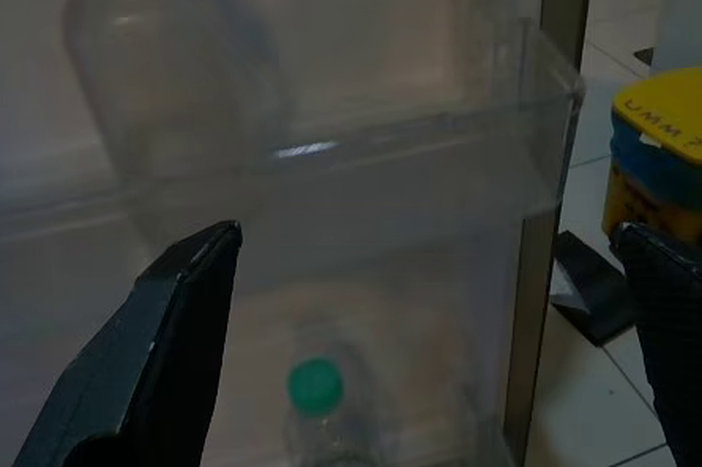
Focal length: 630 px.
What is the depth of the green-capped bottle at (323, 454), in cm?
43.2
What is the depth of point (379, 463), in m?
0.45
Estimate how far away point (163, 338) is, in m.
0.07
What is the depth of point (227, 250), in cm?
10.0
